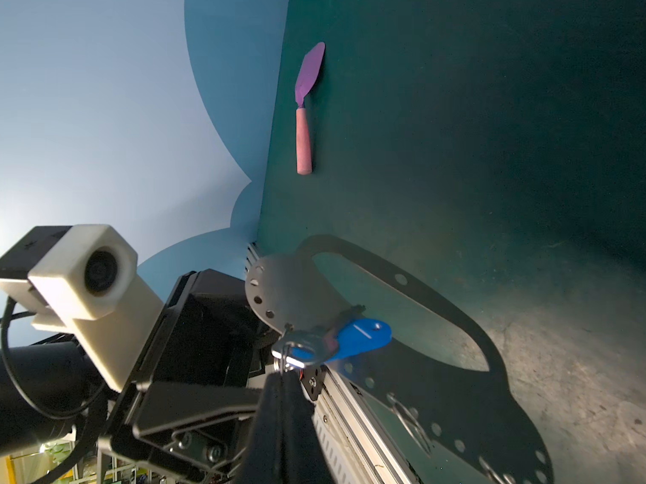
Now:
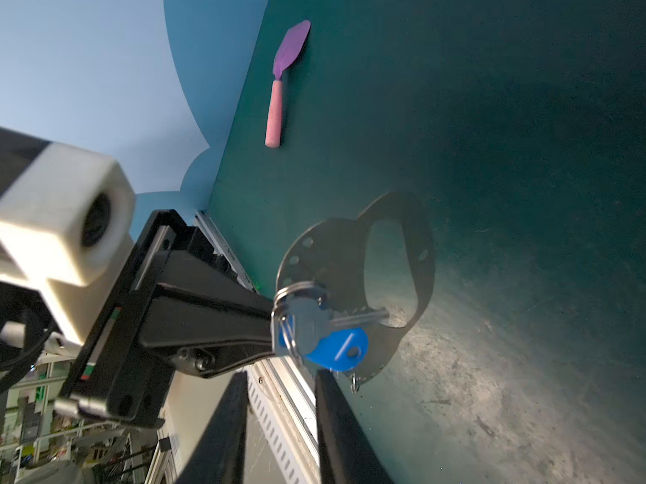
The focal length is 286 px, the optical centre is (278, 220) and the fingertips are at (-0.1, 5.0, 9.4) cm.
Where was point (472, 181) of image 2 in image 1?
[527, 185]
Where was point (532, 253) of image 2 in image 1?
[627, 271]
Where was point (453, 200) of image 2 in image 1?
[507, 211]
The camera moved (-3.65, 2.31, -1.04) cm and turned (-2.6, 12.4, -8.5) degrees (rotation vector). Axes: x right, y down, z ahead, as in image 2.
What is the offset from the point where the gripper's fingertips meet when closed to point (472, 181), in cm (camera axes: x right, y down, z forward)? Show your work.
Same point in image 1: (527, 185)
Lens distortion: small
Corrected for the turn = (527, 185) rotated by (2.6, -12.4, 8.5) degrees = (438, 206)
Parallax in x = 438 - 472 = -34 px
Pixels from centre = 438 - 278 = 160 px
Depth = (focal length · move right - pixels from centre · move ahead) / parallax = (286 · (-3.65) - 160 · (-1.04)) / (-34) = (-1043.9 - (-166.4)) / (-34) = -877.5 / (-34) = 25.8 cm
Right of the camera ≈ 17.5 cm
Down from the camera ≈ -3.3 cm
From the fingertips = (right, down, depth) - fingertips = (17.5, -3.3, 25.8) - (-0.1, 5.0, 9.4) = (17.6, -8.3, 16.4) cm
Would the fingertips close on that exact spot? no
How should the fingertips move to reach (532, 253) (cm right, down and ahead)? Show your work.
Same point in image 1: (627, 271)
Lens distortion: small
Corrected for the turn = (627, 271) rotated by (2.6, -12.4, 8.5) degrees = (494, 286)
Parallax in x = 494 - 532 = -38 px
Pixels from centre = 494 - 278 = 216 px
Depth = (focal length · move right - pixels from centre · move ahead) / parallax = (286 · (-3.65) - 216 · (-1.04)) / (-38) = (-1043.9 - (-224.64)) / (-38) = -819.26 / (-38) = 21.6 cm
Right of the camera ≈ 19.2 cm
Down from the camera ≈ 2.3 cm
From the fingertips = (right, down, depth) - fingertips = (19.2, 2.3, 21.6) - (-0.1, 5.0, 9.4) = (19.3, -2.7, 12.2) cm
Would the fingertips close on that exact spot? no
